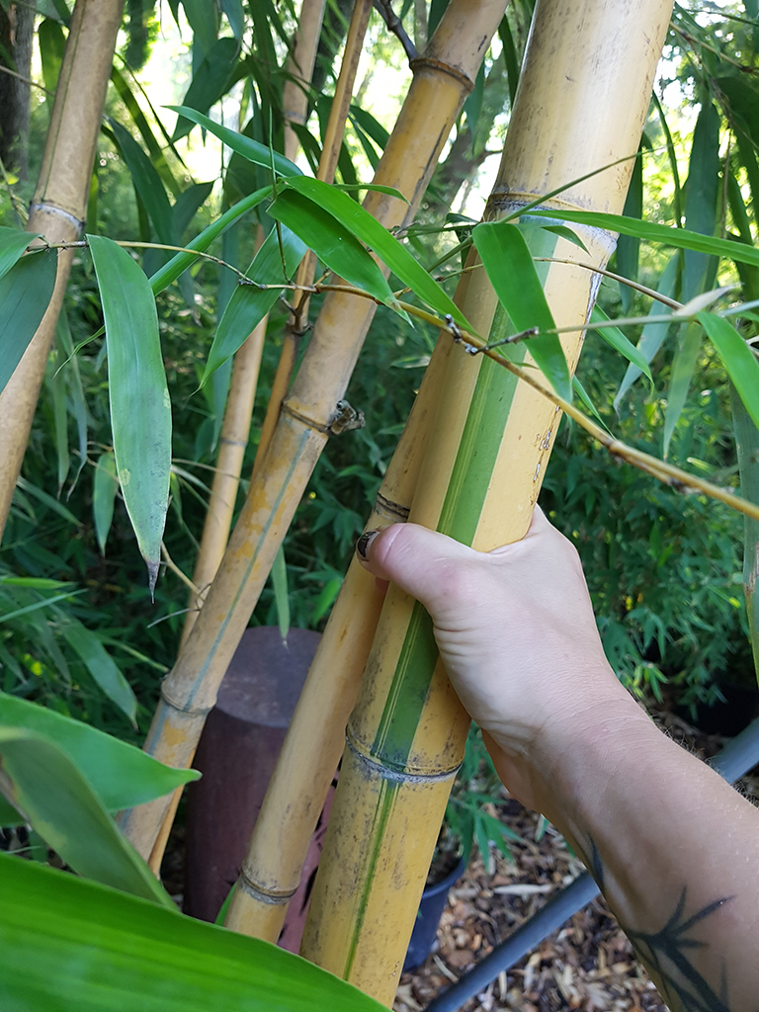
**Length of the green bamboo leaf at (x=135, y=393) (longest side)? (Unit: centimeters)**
17.0 cm

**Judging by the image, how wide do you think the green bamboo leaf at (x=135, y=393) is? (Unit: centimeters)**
2.6 cm

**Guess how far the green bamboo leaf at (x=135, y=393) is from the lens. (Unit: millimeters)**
400 mm

